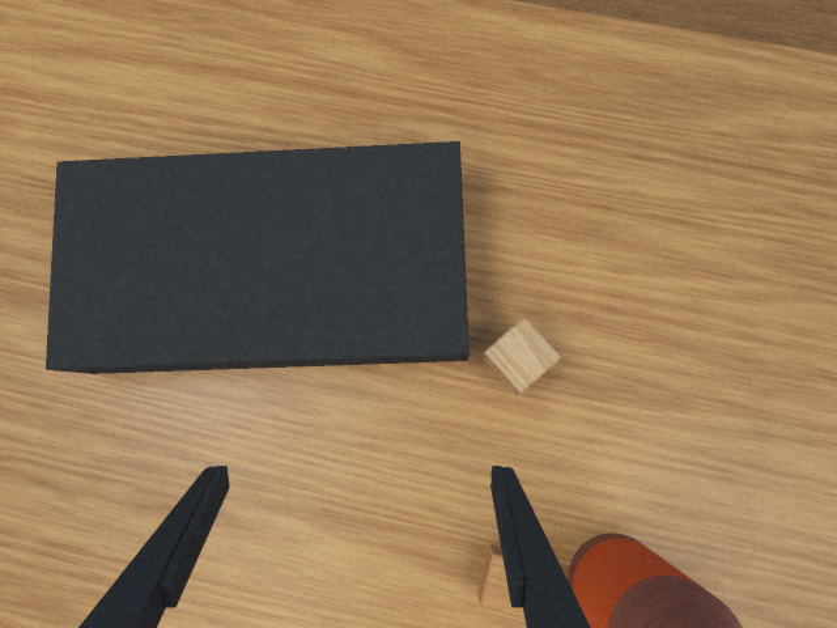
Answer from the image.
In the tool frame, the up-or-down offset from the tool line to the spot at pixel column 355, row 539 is 17 cm down.
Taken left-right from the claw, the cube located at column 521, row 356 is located 7 cm right.
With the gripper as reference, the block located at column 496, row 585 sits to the right.
